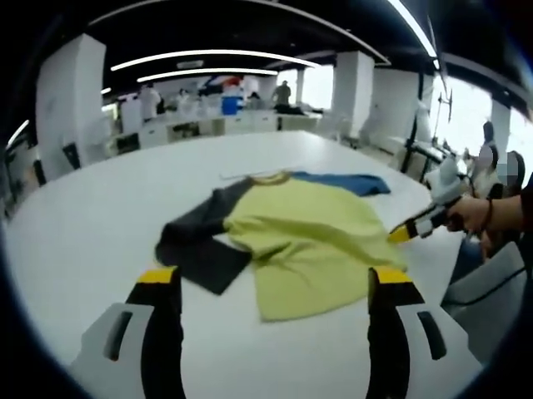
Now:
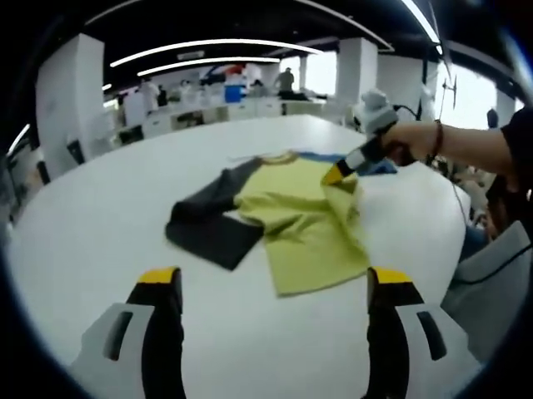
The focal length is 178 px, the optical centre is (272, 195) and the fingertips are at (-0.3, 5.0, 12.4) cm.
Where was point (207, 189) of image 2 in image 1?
[198, 211]
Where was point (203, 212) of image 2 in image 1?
[192, 235]
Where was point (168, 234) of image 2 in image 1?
[157, 255]
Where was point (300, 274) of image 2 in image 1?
[287, 302]
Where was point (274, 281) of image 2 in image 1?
[261, 307]
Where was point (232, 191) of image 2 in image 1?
[222, 213]
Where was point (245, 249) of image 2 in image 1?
[233, 275]
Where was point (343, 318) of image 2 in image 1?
[333, 344]
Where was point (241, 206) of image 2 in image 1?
[231, 230]
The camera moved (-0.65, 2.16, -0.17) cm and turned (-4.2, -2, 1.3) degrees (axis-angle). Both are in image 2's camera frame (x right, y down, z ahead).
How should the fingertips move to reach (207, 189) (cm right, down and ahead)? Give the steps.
In image 1: (198, 211)
Lens distortion: too large to triangulate
Estimated depth ≈ 34.0 cm
Right of the camera ≈ -13.1 cm
Down from the camera ≈ -1.2 cm
From the fingertips = (right, down, depth) − fingertips = (-13.1, -1.2, 34.0) − (-0.3, 5.0, 12.4) = (-12.8, -6.2, 21.6) cm
Between the fingers? no
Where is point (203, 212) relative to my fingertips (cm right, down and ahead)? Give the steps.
In image 1: (192, 235)
Lens distortion: too large to triangulate
Estimated depth ≈ 28.6 cm
Right of the camera ≈ -11.8 cm
Down from the camera ≈ 2.8 cm
From the fingertips = (right, down, depth) − fingertips = (-11.8, 2.8, 28.6) − (-0.3, 5.0, 12.4) = (-11.5, -2.2, 16.2) cm
Between the fingers? no
